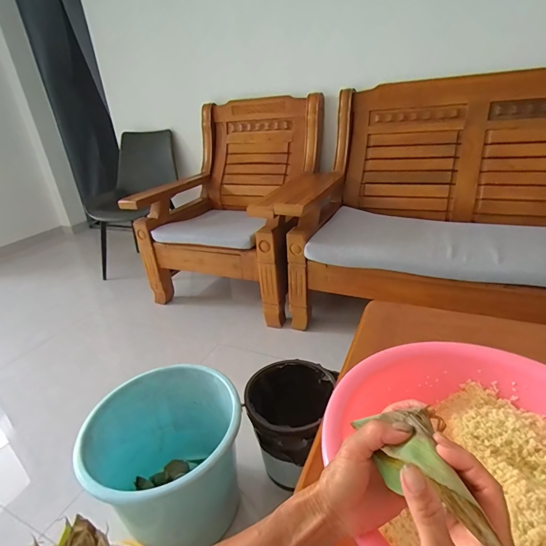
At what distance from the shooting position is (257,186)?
70.91 inches

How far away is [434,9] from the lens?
1.883 metres

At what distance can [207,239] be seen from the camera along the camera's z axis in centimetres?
155.4

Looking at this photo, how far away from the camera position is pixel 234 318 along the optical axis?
169.3 cm

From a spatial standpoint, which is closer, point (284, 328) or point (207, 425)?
point (207, 425)

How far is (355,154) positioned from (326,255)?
25.04 inches

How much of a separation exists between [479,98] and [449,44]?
0.987m

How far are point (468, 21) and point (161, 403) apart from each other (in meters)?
2.544

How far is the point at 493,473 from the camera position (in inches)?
15.72

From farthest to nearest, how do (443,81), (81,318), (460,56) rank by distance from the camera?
(460,56)
(81,318)
(443,81)

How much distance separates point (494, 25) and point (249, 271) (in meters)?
2.054

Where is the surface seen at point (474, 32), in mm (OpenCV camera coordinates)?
(1189, -1416, 2018)

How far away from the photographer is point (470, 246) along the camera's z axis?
3.811 feet

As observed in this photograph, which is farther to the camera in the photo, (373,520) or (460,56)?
(460,56)

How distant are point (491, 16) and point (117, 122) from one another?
2.210m

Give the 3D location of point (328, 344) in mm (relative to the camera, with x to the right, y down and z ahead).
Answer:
(233, 301, 1435)

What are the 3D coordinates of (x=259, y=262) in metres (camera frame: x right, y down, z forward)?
(-0.055, -0.041, 1.398)

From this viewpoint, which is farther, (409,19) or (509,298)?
(409,19)

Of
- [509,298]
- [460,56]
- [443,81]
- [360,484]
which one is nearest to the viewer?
[360,484]

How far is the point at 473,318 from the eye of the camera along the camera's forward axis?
74.9 centimetres

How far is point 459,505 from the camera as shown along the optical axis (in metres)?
0.229

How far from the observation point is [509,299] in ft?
3.369

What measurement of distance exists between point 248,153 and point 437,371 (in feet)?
5.248
